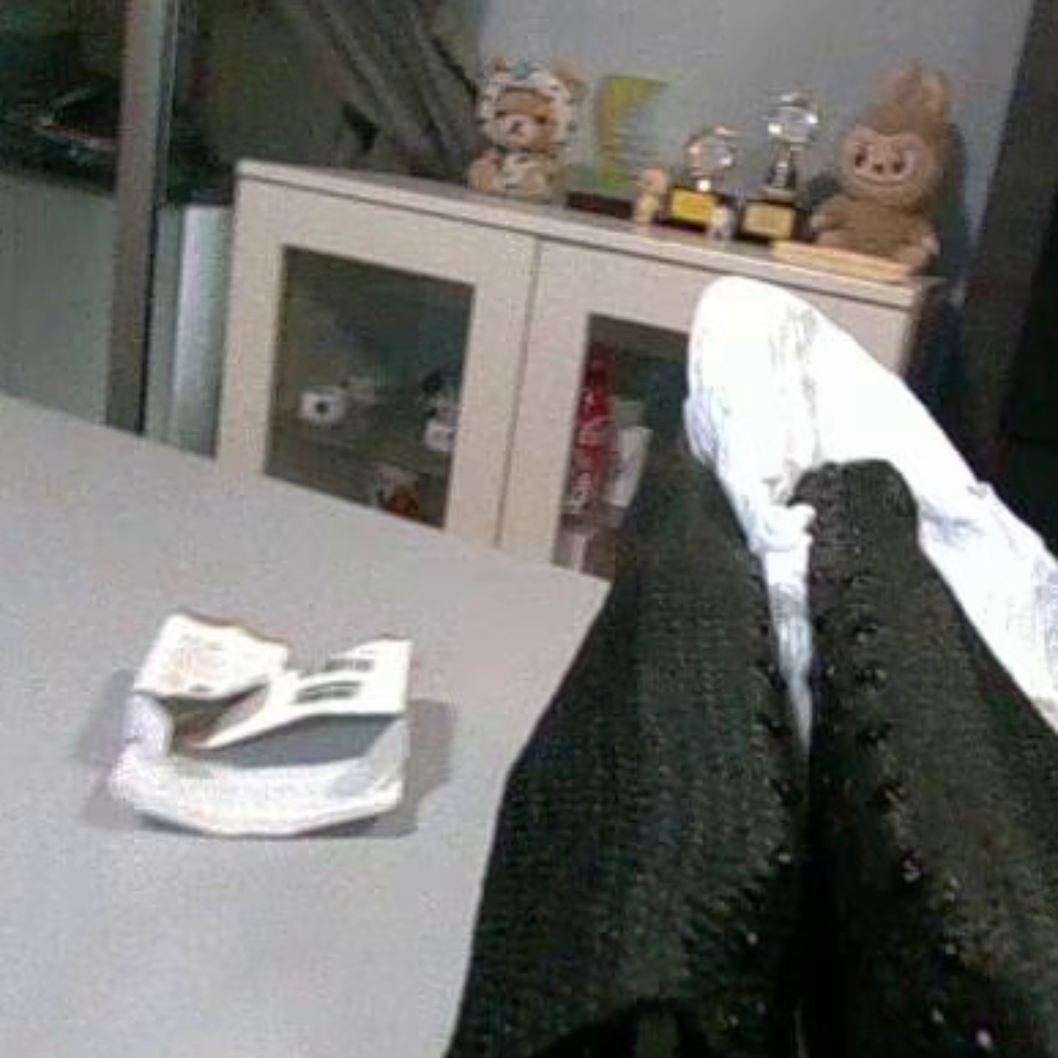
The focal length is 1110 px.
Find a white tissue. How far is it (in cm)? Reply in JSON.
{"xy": [799, 373], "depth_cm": 11.0}
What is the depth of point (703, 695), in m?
0.063
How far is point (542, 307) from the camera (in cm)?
104.5
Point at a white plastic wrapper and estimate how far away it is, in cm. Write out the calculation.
Pixel: (203, 660)
Edge pixels: (128, 717), (405, 748)
Span in pixels = √((405 - 128)² + (748 - 717)²) = 279 px
Actual span ≈ 9.6 cm
Depth = focal length · actual span / span in pixels = 1110 · 9.6 / 279 = 38.2 cm
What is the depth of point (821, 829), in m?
0.063
